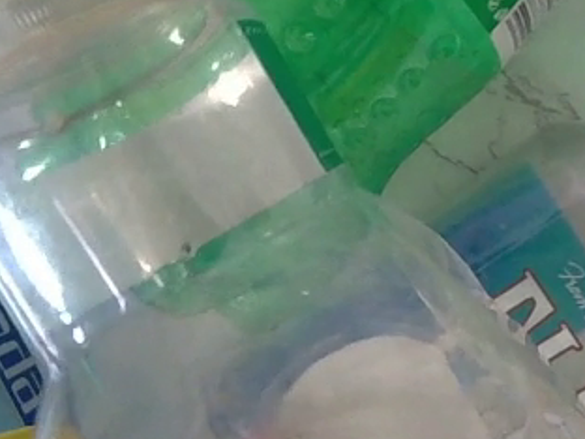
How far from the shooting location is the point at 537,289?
11.4 centimetres

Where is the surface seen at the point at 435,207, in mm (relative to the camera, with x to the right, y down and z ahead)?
(33, -3, 166)

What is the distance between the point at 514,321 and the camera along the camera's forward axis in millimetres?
113

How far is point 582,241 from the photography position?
0.12 meters

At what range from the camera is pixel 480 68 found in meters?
0.12

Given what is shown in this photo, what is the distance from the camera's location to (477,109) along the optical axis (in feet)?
0.54

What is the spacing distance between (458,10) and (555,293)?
0.155 ft

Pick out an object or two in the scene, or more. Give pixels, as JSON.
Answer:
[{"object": "ribbed clear bottle", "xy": [38, 10]}]

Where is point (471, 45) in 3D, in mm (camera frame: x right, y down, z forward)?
(29, -28, 115)

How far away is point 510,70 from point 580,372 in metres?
0.08

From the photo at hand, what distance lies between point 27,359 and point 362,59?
0.09m

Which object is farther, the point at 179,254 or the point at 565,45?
the point at 565,45

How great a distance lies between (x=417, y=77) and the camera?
11.8 centimetres

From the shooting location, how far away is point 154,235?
0.09 m

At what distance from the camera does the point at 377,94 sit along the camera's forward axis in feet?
0.39
